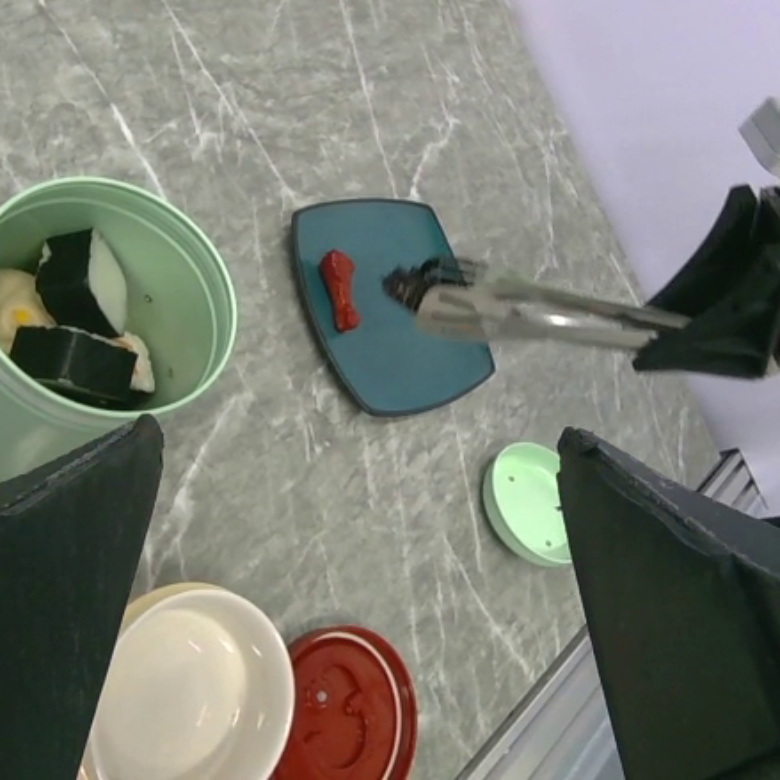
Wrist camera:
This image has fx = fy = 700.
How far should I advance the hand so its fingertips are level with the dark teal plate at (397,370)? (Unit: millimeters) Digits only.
269
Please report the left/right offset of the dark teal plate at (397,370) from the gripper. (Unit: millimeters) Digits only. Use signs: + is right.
12
